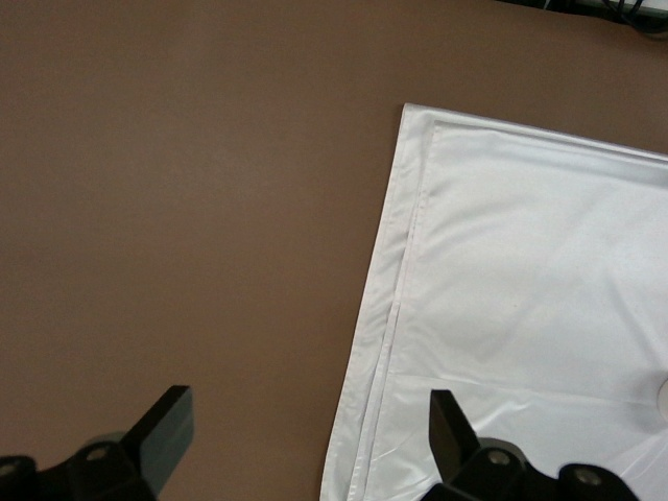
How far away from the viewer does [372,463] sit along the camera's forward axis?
1.939 ft

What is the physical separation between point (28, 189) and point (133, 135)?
16.5 cm

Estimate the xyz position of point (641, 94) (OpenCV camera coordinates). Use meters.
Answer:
(0.412, -0.217, 0.543)

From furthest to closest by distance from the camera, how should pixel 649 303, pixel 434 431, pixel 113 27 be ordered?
pixel 649 303 > pixel 113 27 > pixel 434 431

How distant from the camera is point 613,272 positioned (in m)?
0.565

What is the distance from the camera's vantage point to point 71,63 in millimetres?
538

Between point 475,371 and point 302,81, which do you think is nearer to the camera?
point 302,81

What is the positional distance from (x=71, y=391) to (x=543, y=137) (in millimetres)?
755

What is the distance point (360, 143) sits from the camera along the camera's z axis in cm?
55.0

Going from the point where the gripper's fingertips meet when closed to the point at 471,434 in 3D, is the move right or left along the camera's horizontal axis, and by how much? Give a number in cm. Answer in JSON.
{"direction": "right", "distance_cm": 5.0}

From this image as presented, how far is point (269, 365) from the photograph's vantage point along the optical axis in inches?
22.77

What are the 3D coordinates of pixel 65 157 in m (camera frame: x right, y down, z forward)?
(-0.373, -0.134, 0.550)

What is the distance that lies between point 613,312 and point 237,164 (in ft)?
1.863

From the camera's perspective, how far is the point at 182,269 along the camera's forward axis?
0.565 meters

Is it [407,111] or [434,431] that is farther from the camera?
[407,111]

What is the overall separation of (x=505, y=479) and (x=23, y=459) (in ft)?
0.394

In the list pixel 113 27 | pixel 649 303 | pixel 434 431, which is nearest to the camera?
pixel 434 431

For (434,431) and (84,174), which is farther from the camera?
(84,174)

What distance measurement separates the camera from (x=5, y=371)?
1.888ft

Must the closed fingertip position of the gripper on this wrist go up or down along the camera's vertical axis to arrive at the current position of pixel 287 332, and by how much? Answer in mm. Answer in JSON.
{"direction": "down", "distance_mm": 47}

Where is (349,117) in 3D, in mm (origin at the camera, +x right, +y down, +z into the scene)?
(16, -186, 547)

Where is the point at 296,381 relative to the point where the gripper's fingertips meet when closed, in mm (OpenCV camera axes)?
(-48, 119, 416)

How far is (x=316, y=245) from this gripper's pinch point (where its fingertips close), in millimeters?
406

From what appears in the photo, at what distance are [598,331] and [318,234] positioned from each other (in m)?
0.422

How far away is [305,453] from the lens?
591mm

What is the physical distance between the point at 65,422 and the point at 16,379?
92 millimetres

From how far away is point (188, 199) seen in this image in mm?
556
